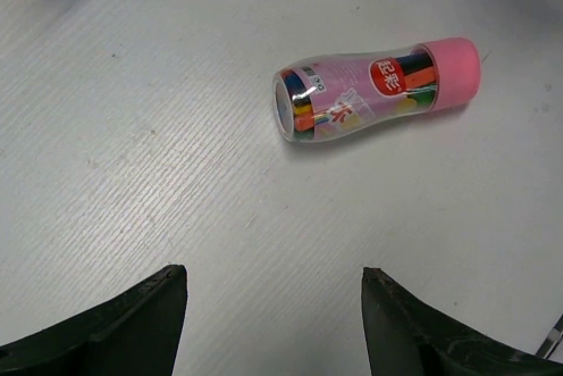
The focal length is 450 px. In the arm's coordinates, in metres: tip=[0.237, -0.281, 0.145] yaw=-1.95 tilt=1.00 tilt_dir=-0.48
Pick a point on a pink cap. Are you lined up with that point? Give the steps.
Pink cap: at (456, 58)
Going straight down, the gripper lands at: (246, 276)
Gap right in the image ≈ 0.122 m
Gap up in the image ≈ 0.131 m
Image right, in the arm's axes = (cos(yaw), sin(yaw)) = (cos(-1.95), sin(-1.95)) = (-0.370, -0.929)
Image up, in the arm's axes = (-sin(yaw), cos(yaw)) = (0.929, -0.370)
Move = gap right × image right + gap up × image up = 0.122 × (-0.370, -0.929) + 0.131 × (0.929, -0.370) = (0.077, -0.162) m
Goal = tip + move = (0.237, -0.281) + (0.077, -0.162) = (0.314, -0.443) m
Distance to move = √(0.077² + (-0.162)²) = 0.179 m
Lined up (within 0.02 m)? 0.179 ≥ 0.02, so no
